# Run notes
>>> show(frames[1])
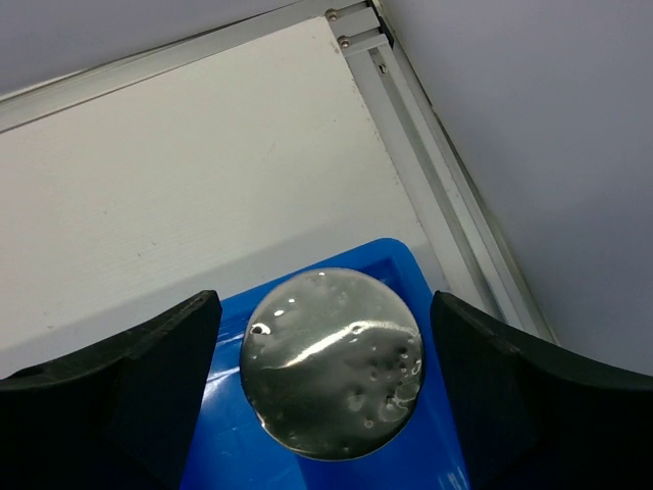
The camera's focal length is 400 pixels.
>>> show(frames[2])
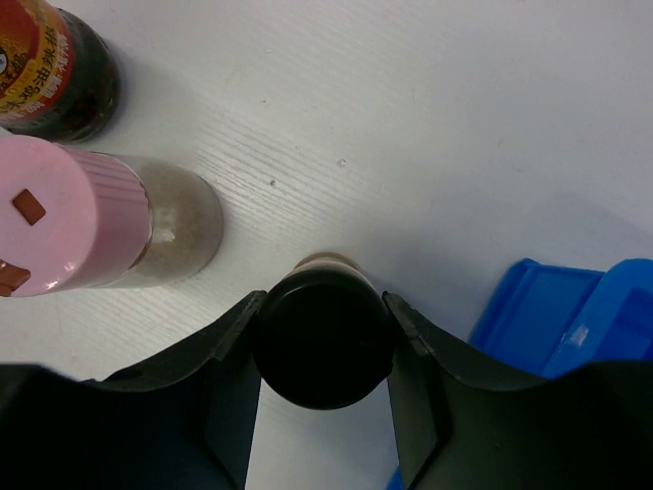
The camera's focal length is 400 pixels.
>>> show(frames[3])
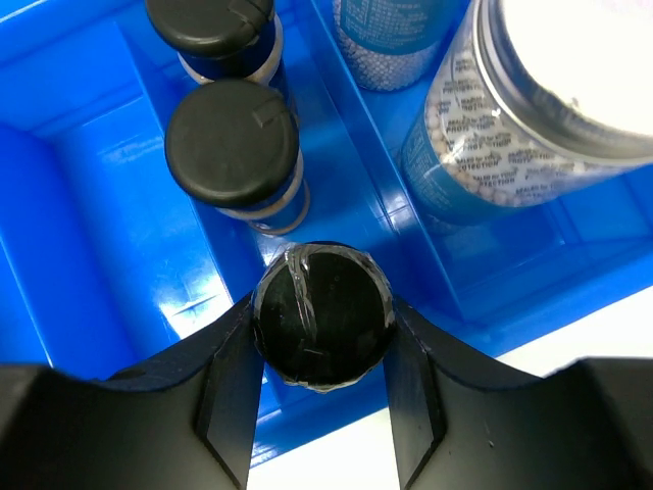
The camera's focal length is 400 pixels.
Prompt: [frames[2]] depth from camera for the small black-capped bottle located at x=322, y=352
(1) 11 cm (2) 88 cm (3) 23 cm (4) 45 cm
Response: 1

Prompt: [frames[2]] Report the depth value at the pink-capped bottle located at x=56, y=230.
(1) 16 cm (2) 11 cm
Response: 2

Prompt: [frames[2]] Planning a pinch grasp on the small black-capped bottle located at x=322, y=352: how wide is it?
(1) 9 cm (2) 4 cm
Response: 2

